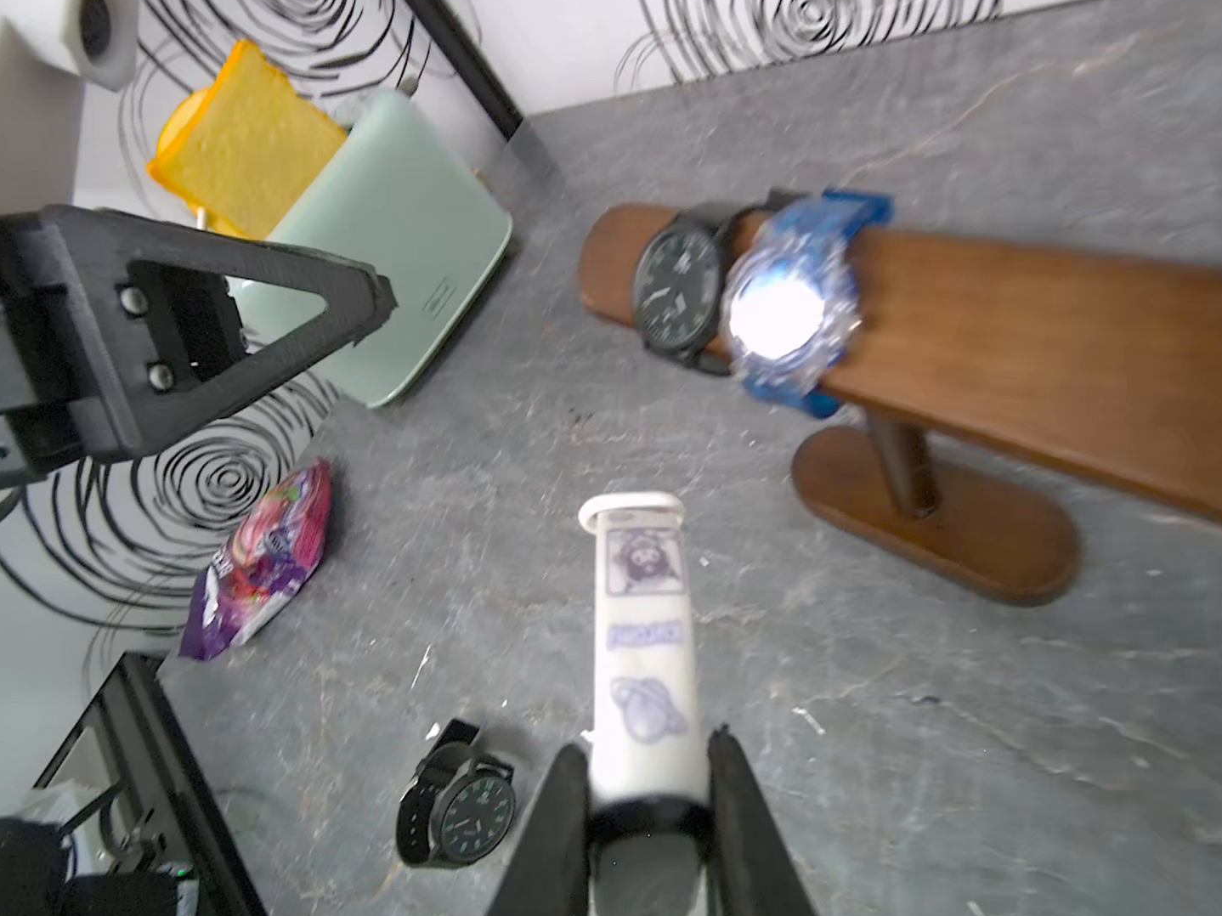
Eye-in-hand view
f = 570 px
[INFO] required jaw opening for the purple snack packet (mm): 72
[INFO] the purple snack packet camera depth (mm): 475
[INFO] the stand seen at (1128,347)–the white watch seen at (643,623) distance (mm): 120
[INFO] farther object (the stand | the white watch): stand
